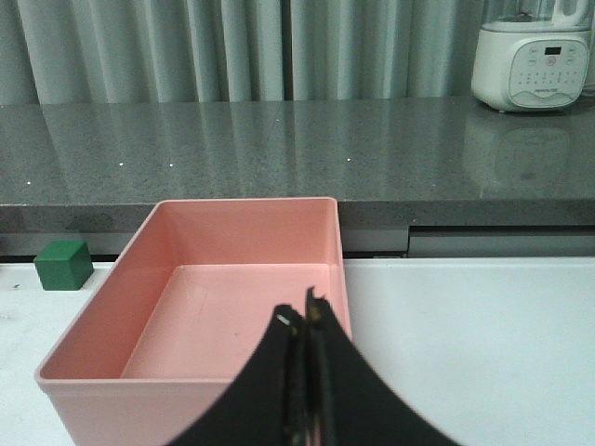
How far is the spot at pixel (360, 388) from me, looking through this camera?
roughly 76 millimetres
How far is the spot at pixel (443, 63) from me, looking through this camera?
roughly 1156 millimetres
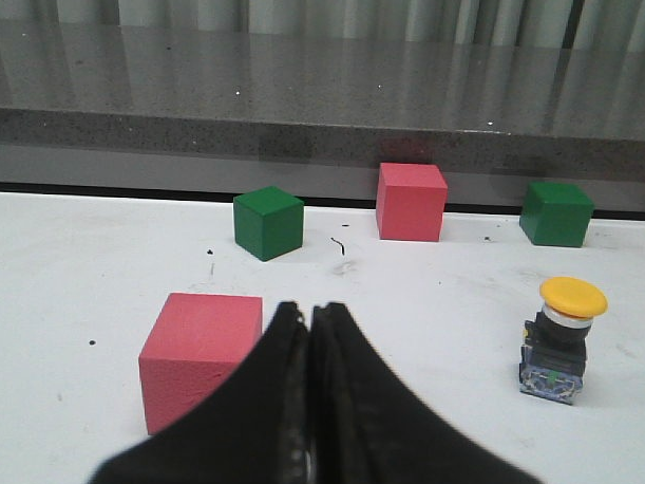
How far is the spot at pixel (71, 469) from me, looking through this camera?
roughly 285 millimetres
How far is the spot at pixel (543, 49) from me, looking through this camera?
roughly 1085 millimetres
